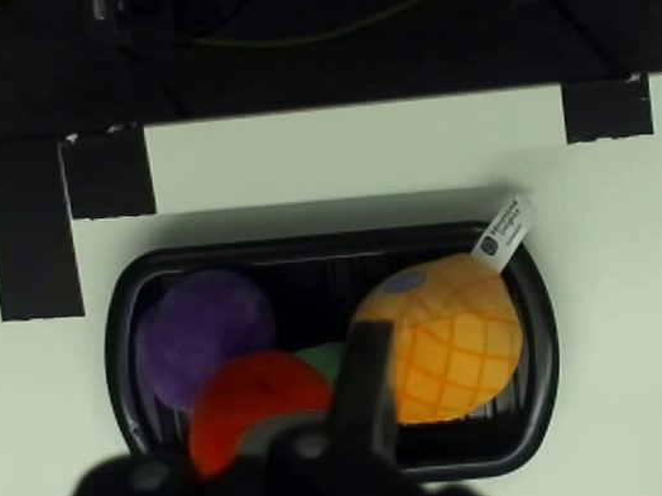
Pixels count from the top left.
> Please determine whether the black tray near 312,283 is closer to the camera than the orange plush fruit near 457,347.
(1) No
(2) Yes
(1)
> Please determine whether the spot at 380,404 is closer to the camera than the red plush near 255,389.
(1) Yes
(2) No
(1)
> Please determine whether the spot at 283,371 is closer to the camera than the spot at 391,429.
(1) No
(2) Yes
(1)
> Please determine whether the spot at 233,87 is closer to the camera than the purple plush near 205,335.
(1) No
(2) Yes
(1)
